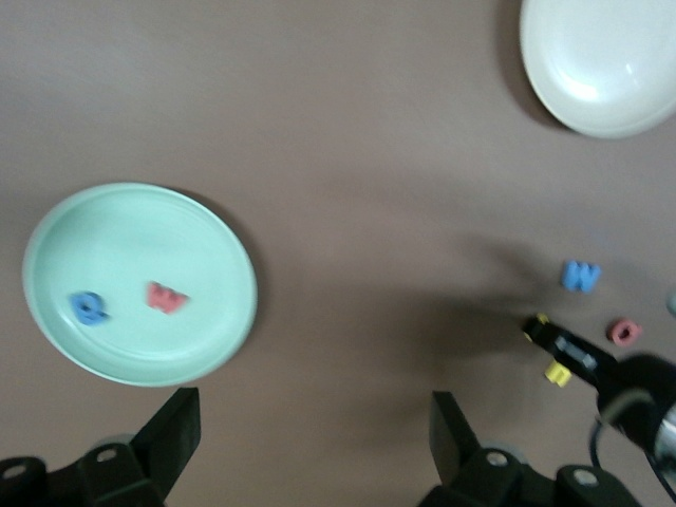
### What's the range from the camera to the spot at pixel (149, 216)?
Around 37.7 centimeters.

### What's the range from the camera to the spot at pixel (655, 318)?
Around 49.9 centimeters.

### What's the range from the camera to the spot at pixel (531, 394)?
Around 50.8 centimeters.

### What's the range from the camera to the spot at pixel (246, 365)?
Around 44.3 centimeters.

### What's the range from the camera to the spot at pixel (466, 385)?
Around 49.0 centimeters.

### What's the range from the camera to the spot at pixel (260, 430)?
Around 46.9 centimeters.

